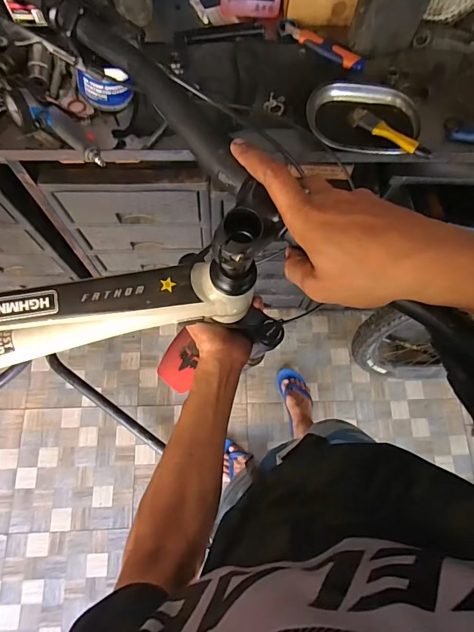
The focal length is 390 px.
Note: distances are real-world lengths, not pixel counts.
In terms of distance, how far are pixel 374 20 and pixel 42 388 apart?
55.68 inches

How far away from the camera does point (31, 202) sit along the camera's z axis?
2.860 ft

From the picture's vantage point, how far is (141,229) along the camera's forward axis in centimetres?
98.6

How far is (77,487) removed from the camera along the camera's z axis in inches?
51.45

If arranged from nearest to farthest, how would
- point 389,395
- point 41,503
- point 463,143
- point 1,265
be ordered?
point 463,143, point 1,265, point 41,503, point 389,395

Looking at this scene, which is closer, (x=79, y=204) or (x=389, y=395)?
(x=79, y=204)

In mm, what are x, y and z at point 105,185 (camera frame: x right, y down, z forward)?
(-285, -283, 842)

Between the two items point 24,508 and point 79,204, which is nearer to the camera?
point 79,204

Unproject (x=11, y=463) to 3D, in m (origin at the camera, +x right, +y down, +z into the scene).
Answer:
(-0.773, 0.504, 1.325)

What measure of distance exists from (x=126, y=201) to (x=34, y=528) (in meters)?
1.10

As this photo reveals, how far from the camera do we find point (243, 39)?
78.3cm

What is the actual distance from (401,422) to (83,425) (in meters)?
1.15

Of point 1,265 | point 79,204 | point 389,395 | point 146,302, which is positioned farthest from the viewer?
point 389,395

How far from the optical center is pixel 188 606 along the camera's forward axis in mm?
257

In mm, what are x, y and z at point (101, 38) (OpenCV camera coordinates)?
(-110, -226, 314)

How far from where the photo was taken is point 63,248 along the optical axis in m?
1.08

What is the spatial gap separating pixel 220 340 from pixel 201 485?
0.545 ft

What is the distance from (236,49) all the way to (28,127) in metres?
0.43

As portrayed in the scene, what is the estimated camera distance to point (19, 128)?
2.259ft

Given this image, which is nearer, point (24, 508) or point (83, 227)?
point (83, 227)

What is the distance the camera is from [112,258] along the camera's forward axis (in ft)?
3.73

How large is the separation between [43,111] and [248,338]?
54.1 centimetres

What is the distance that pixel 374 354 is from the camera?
4.036 ft
